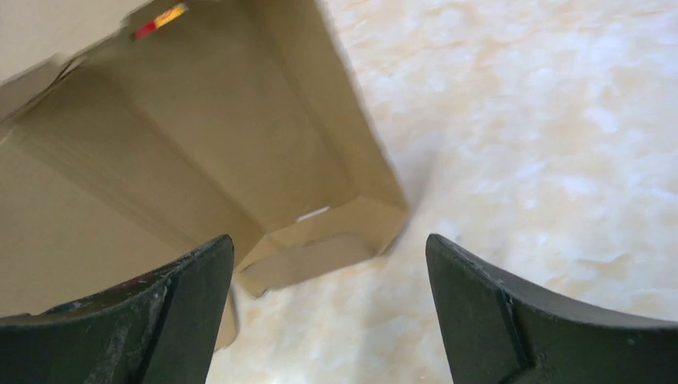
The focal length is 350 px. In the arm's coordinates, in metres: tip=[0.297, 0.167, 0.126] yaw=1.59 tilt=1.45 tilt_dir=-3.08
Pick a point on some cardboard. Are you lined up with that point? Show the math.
Cardboard: at (185, 142)
Spot straight below the gripper: (393, 307)
Gap right in the picture ≈ -0.104 m
Gap up in the picture ≈ 0.090 m
Picture right, in the arm's axes = (cos(yaw), sin(yaw)) = (cos(1.59), sin(1.59)) = (-0.019, 1.000)
Picture up, in the arm's axes = (-sin(yaw), cos(yaw)) = (-1.000, -0.019)
Move = gap right × picture right + gap up × picture up = -0.104 × (-0.019, 1.000) + 0.090 × (-1.000, -0.019) = (-0.088, -0.106) m
Target = tip + move = (0.297, 0.167) + (-0.088, -0.106) = (0.209, 0.061) m
Distance to move = √((-0.088)² + (-0.106)²) = 0.138 m
Lined up (within 0.02 m)? 0.138 ≥ 0.02, so no
